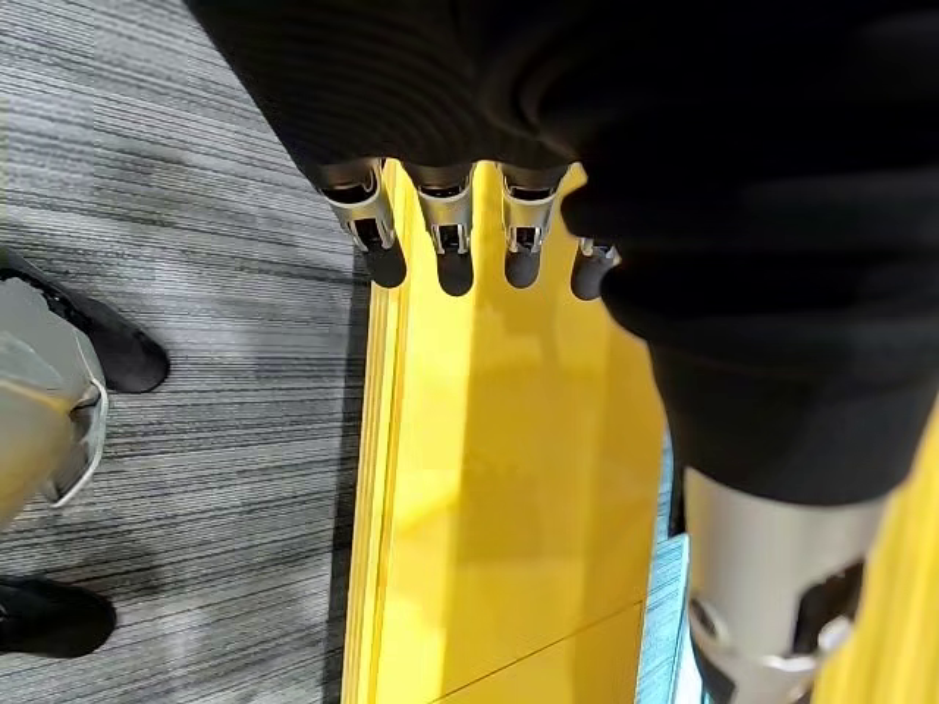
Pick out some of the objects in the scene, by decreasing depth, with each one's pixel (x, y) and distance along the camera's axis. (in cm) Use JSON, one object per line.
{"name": "black shoe", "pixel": [131, 361], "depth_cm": 43.1}
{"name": "black shoe", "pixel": [38, 616], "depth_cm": 41.4}

